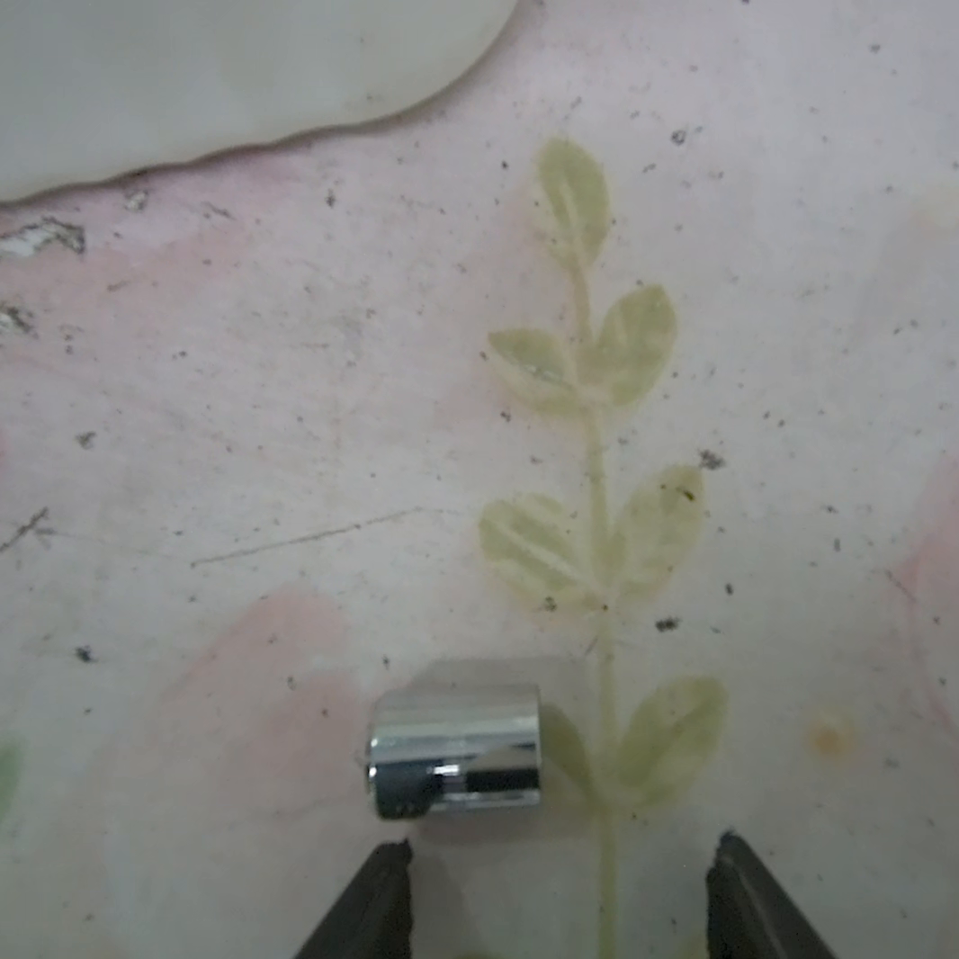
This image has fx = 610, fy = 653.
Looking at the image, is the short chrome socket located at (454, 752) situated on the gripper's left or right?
left
